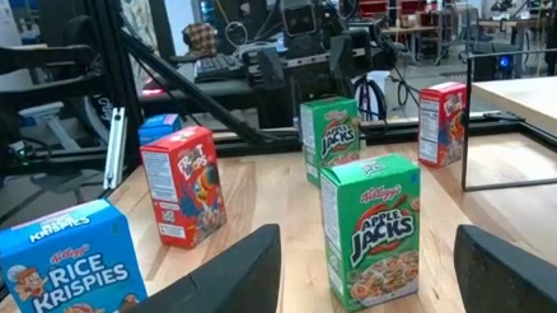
Q1. Would shoving the blue cereal box located at [68, 261] leftward bring it closer to the middle of the picture?
A1. no

Q2. If the camera turned away from the blue cereal box located at [68, 261] by mistake, from which edge of the view would the blue cereal box located at [68, 261] leave, left or right?
A2. left

